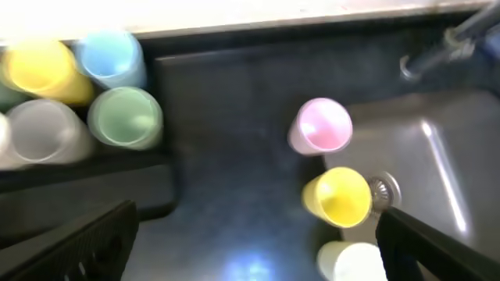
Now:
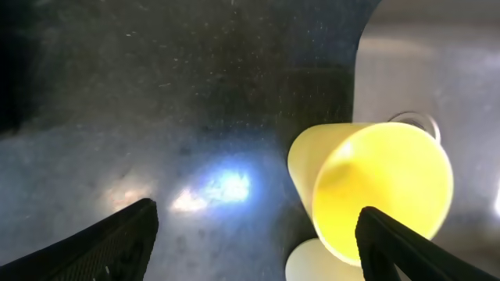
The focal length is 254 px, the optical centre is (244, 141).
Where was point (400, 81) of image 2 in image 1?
[346, 159]
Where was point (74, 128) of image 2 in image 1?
[203, 205]
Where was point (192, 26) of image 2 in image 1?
[248, 152]
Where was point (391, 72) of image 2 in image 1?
[341, 156]
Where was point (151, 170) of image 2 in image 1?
[239, 221]
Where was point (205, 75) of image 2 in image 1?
[257, 172]
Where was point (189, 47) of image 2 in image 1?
[248, 161]
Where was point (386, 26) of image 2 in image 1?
hidden
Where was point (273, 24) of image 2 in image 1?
[282, 145]
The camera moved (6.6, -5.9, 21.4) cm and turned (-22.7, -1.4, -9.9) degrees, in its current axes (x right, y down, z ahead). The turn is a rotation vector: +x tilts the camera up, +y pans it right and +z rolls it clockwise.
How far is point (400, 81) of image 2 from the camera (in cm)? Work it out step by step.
Match in image 1: (346, 159)
Lens distortion: small
Corrected for the turn = (346, 159) rotated by (22.7, 1.4, 9.9) degrees = (362, 75)
Parallax in x = 362 - 400 = -38 px
Pixels from centre = 362 - 244 = 118 px
Depth = (focal length * move right - pixels from centre * move ahead) / parallax = (254 * 6.6 - 118 * 21.4) / (-38) = (1676.4 - 2525.2) / (-38) = -848.8 / (-38) = 22.3 cm
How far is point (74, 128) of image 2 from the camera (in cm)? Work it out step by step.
Match in image 1: (203, 205)
Lens distortion: small
Corrected for the turn = (203, 205) rotated by (22.7, 1.4, 9.9) degrees = (208, 96)
Parallax in x = 208 - 74 = 134 px
Pixels from centre = 208 - 244 = -36 px
Depth = (focal length * move right - pixels from centre * move ahead) / parallax = (254 * 6.6 - (-36) * 21.4) / 134 = (1676.4 - (-770.4)) / 134 = 2446.8 / 134 = 18.3 cm
